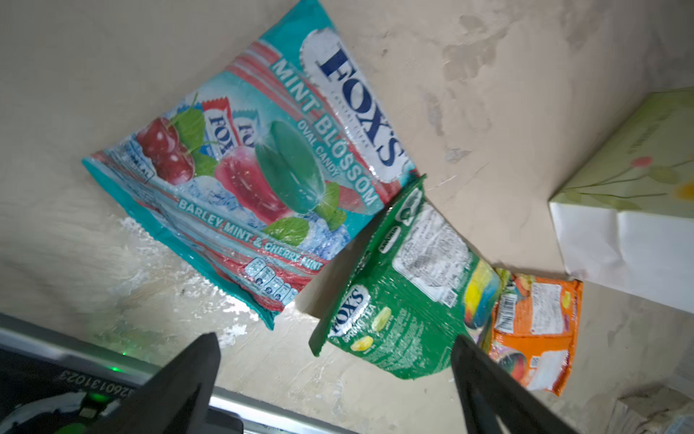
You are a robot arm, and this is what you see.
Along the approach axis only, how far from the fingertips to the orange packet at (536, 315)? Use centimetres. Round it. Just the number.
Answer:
11
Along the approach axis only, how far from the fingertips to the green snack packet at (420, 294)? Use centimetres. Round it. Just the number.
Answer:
8
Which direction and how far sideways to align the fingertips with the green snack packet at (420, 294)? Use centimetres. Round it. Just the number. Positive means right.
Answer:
7
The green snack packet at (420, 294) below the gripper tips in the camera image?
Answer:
no
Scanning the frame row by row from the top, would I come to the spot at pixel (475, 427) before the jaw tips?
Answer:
no
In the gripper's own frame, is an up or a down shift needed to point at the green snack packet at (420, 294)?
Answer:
down
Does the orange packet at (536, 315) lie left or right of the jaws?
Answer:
right
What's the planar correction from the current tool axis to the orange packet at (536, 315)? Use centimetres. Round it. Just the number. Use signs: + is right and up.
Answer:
[21, -11]
